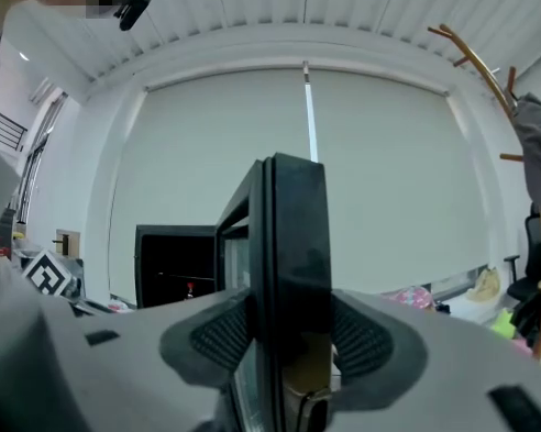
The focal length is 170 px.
depth of the point at <205, 222>:
109.1 cm
the point at <321, 69> depth estimate:
118.8 cm
the point at <178, 134> z distance from camera:
122.9 cm
straight-line distance the point at <321, 69> to the point at <205, 222>:
168.1 cm
the point at <345, 178> camera distance:
102.6 cm
